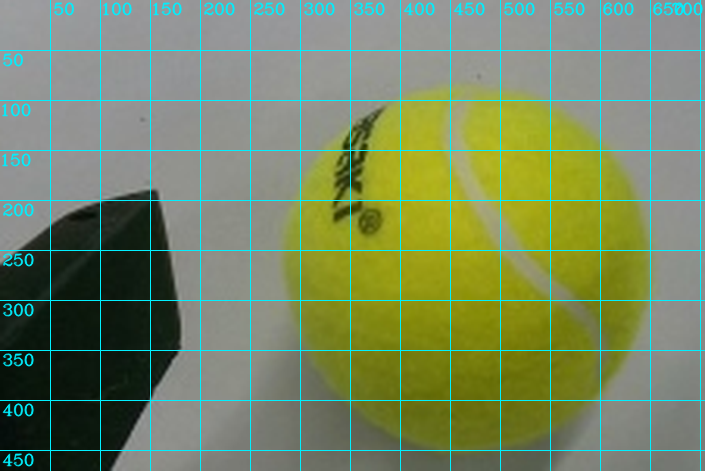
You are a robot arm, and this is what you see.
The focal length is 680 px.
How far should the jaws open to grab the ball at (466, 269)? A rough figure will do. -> roughly 58 mm
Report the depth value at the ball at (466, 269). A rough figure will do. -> roughly 95 mm
